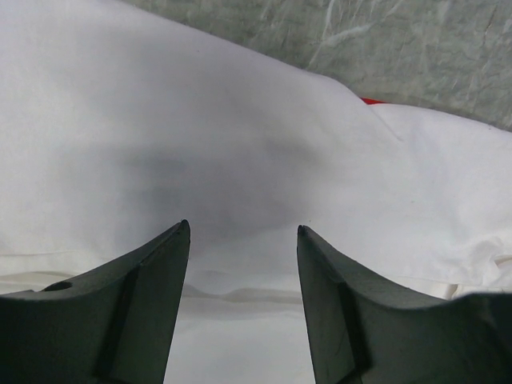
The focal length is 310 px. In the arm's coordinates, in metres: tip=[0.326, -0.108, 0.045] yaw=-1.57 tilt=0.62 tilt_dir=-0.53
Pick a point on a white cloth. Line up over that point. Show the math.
White cloth: at (142, 123)
Spot straight below the gripper: (225, 205)
Gap right in the image ≈ -0.039 m
Gap up in the image ≈ 0.048 m
Image right, in the arm's axes = (cos(yaw), sin(yaw)) = (cos(-1.57), sin(-1.57)) = (0.001, -1.000)
Image up, in the arm's axes = (-sin(yaw), cos(yaw)) = (1.000, 0.001)
Move = gap right × image right + gap up × image up = -0.039 × (0.001, -1.000) + 0.048 × (1.000, 0.001) = (0.048, 0.039) m
Goal = tip + move = (0.326, -0.108) + (0.048, 0.039) = (0.374, -0.069) m
Length of the move = √(0.048² + 0.039²) = 0.062 m
Already lined up (within 0.02 m)? 0.062 ≥ 0.02, so no
